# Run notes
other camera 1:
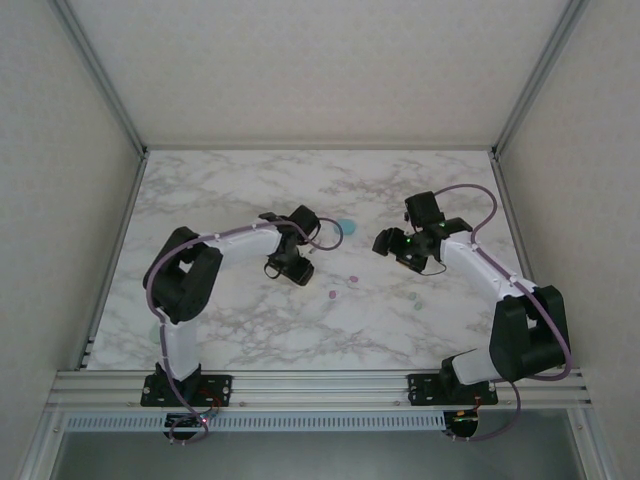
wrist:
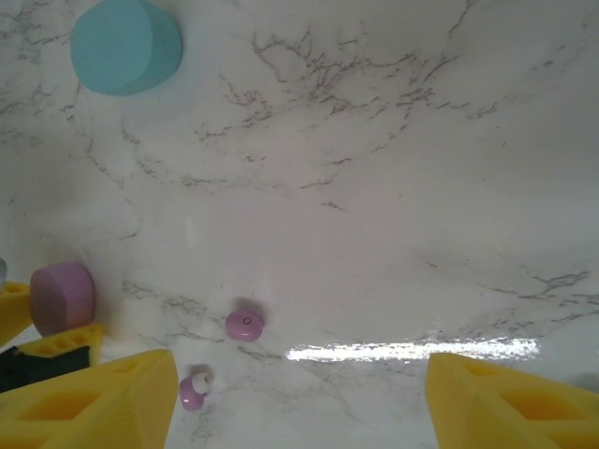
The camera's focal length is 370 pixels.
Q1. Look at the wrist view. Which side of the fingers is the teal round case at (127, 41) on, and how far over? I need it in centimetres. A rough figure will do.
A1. My estimate is 8 centimetres left.

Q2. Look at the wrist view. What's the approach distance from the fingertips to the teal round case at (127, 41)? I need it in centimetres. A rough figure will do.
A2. The teal round case at (127, 41): 13 centimetres.

